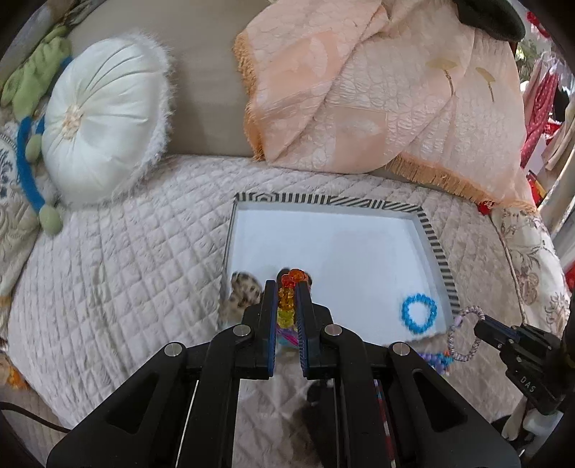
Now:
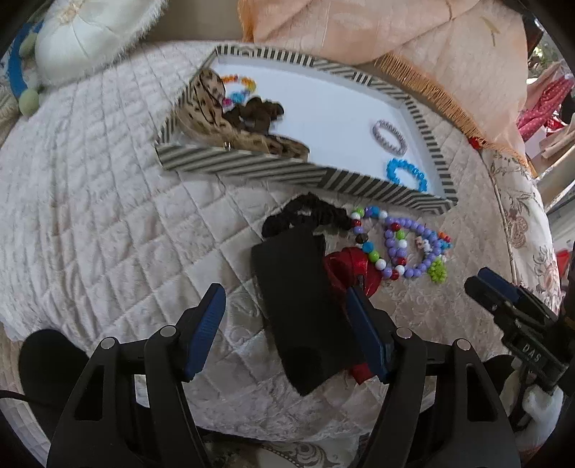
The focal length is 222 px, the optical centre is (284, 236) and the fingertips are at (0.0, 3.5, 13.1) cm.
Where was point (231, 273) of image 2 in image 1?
[289, 425]
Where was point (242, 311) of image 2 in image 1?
[298, 444]
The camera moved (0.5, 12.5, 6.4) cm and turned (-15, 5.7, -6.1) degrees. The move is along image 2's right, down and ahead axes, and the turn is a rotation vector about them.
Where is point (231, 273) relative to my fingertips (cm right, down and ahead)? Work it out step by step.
In image 1: (289, 425)
Lens distortion: too large to triangulate
Depth by eye ≈ 16.0 cm
Right of the camera ≈ -3.9 cm
Down from the camera ≈ 2.8 cm
Offset = (right, down, depth) - fingertips = (-3.9, 2.8, 16.0) - (0.0, 3.5, 13.1) = (-3.9, -0.7, 2.9) cm
If I closed now, would that point be between the fingertips? no
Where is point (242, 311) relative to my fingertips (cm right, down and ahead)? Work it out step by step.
In image 1: (298, 444)
Lens distortion: too large to triangulate
Depth by eye ≈ 15.1 cm
Right of the camera ≈ -3.0 cm
Down from the camera ≈ 5.4 cm
Offset = (right, down, depth) - fingertips = (-3.0, 5.4, 15.1) - (0.0, 3.5, 13.1) = (-3.0, 1.9, 2.0) cm
If I closed now, would that point be between the fingertips? no
